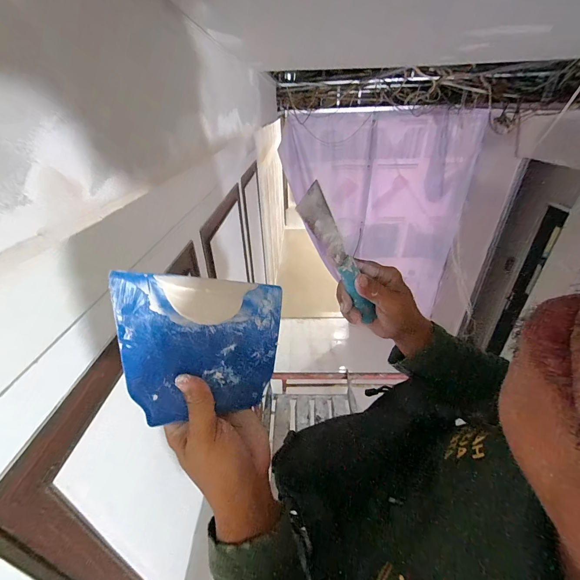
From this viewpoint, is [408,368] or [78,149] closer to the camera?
[78,149]

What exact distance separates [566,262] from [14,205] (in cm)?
257.9

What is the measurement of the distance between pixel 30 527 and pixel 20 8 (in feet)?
2.32

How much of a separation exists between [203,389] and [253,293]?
0.11m

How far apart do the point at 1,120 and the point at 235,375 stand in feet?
0.81

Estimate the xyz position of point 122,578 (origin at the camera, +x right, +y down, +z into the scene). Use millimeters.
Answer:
(-419, 721, 723)

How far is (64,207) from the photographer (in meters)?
0.21

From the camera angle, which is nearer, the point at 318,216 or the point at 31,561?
the point at 318,216

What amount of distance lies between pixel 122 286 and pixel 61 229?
0.189 feet

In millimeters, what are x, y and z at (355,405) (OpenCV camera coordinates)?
(333, 592, 1484)

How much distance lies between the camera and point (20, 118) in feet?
0.59

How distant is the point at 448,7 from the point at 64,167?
622mm

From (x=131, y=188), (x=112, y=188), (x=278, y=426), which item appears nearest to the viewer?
(x=112, y=188)

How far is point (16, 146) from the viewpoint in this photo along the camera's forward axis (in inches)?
7.00

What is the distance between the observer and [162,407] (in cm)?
24.4

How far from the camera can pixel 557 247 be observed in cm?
184.4

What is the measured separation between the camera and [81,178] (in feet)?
0.75

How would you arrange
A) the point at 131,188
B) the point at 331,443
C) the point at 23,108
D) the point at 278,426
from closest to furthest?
the point at 23,108, the point at 131,188, the point at 331,443, the point at 278,426

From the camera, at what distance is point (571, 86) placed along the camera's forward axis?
1.61 metres

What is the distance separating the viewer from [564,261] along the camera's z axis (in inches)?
73.44

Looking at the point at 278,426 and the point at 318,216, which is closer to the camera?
the point at 318,216

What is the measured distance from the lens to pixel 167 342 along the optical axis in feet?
0.83

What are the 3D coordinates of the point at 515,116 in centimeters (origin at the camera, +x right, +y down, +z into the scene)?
(166.1, -128.0, 213.2)
